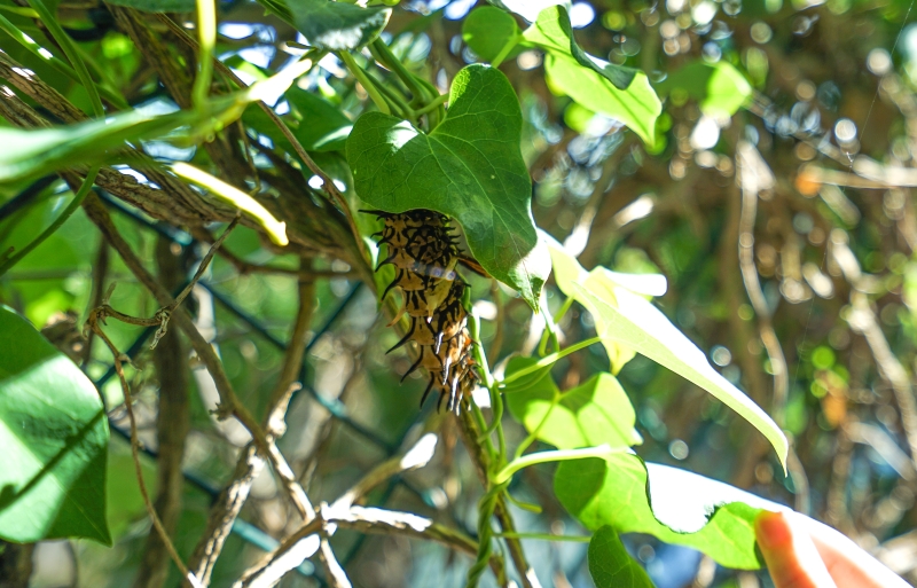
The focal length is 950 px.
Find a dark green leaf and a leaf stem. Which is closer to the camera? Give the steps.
Dark green leaf: pixel (460, 175), depth ≈ 20.6 cm
Leaf stem: pixel (490, 389), depth ≈ 24.5 cm
Depths: 20.6 < 24.5
Answer: dark green leaf
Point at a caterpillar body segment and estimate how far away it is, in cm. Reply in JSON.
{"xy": [430, 299], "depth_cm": 21.9}
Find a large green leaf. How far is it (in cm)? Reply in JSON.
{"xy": [653, 337], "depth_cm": 21.1}
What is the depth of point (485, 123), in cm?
21.8
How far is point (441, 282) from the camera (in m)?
0.219
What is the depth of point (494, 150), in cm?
21.7
